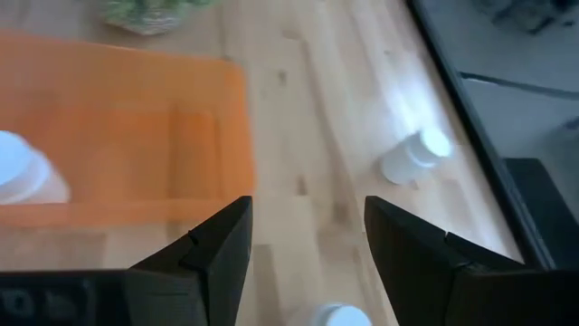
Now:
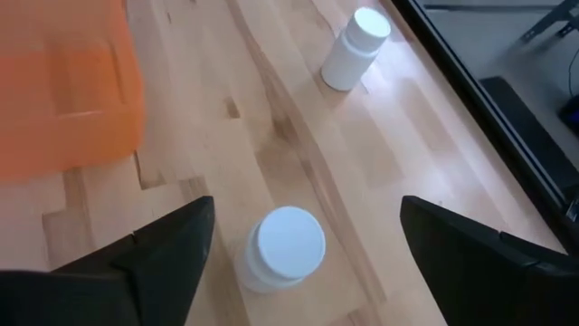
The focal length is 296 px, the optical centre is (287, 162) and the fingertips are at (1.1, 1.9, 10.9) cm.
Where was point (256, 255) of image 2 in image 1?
out of view
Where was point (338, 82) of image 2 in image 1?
[394, 177]
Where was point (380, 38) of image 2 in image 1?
[440, 157]
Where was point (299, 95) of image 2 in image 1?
[359, 182]
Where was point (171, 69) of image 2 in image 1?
[258, 142]
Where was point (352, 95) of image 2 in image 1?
[403, 189]
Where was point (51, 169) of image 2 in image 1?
[159, 218]
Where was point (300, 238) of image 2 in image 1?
out of view
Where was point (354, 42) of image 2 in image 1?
[417, 155]
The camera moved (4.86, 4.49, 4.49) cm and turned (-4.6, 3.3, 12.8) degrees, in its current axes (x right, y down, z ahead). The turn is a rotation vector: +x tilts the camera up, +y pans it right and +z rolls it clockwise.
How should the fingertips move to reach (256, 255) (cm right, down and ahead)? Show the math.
In image 1: out of view, so can't triangulate
Depth by eye ≈ 14.7 cm
Right of the camera = (x − centre x) × depth ÷ focal length = (256 − 287) × 14.7 ÷ 296 = -1.5 cm
Down from the camera = (y − centre y) × depth ÷ focal length = (255 − 162) × 14.7 ÷ 296 = 4.6 cm
From the fingertips = (right, down, depth) − fingertips = (-1.5, 4.6, 14.7) − (1.1, 1.9, 10.9) = (-2.6, 2.7, 3.8) cm
Between the fingers? no
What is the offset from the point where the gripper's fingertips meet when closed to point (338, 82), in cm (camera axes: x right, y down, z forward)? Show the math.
In image 1: (394, 177)
Lens distortion: small
Corrected for the turn = (394, 177) rotated by (4.6, -3.3, -12.8) degrees = (373, 132)
Disparity in y = 132 − 82 = 50 px
Pixels from centre = 132 − 162 = -30 px
Depth = (focal length × move down − pixels from centre × move ahead) ÷ disparity = (296 × 4.49 − (-30) × 4.49) ÷ 50 = (1329.04 − (-134.7)) ÷ 50 = 1463.74 ÷ 50 = 29.3 cm
Right of the camera = (x − centre x) × depth ÷ focal length = (338 − 287) × 29.3 ÷ 296 = 5.0 cm
Down from the camera = (y − centre y) × depth ÷ focal length = (82 − 162) × 29.3 ÷ 296 = -7.9 cm
From the fingertips = (right, down, depth) − fingertips = (5.0, -7.9, 29.3) − (1.1, 1.9, 10.9) = (3.9, -9.8, 18.4) cm
Between the fingers? no
